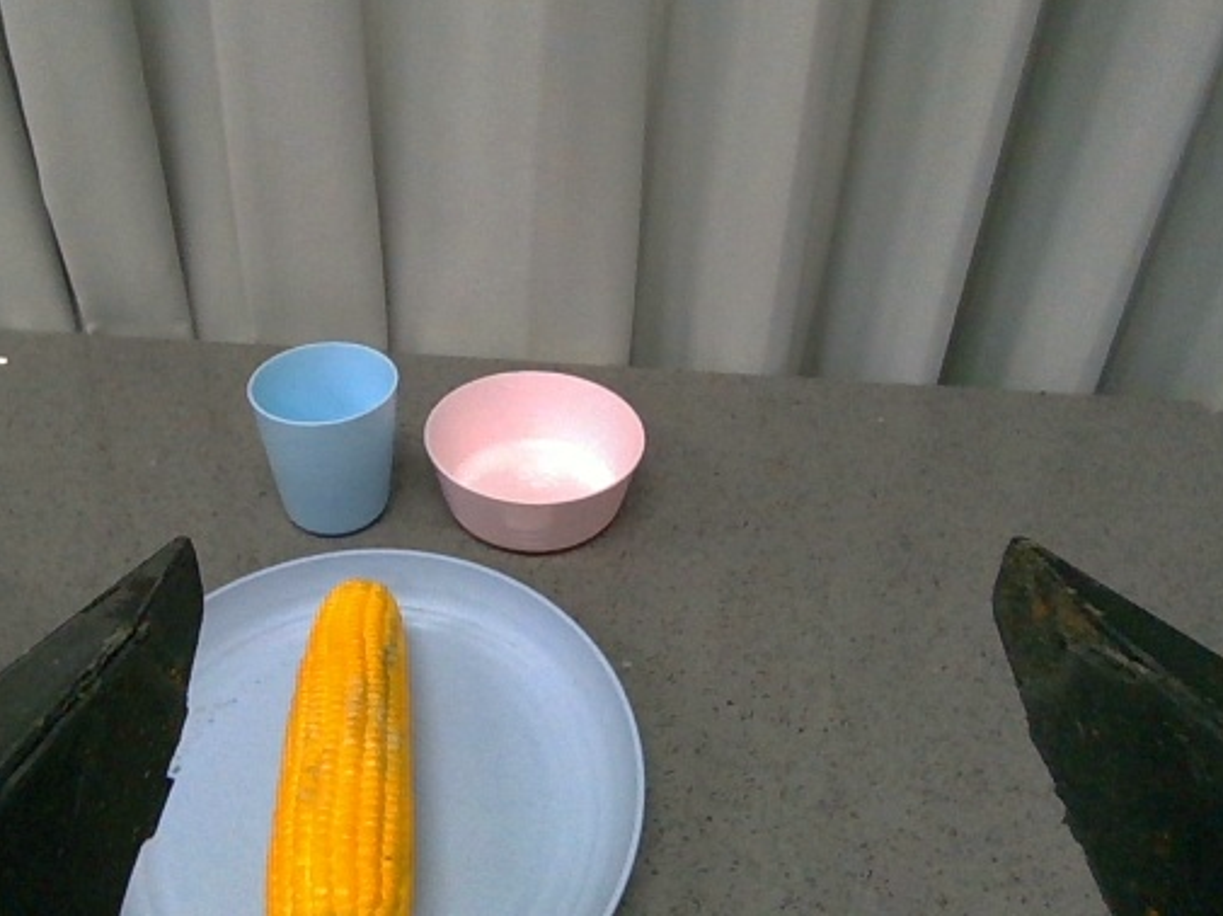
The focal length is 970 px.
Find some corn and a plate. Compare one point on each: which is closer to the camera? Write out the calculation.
Corn: at (340, 856), depth ≈ 30.1 cm
Plate: at (529, 771), depth ≈ 38.5 cm
Compare the depths: 30.1 < 38.5
Closer to the camera: corn
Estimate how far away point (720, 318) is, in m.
0.657
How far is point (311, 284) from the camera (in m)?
0.657
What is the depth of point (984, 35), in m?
0.539
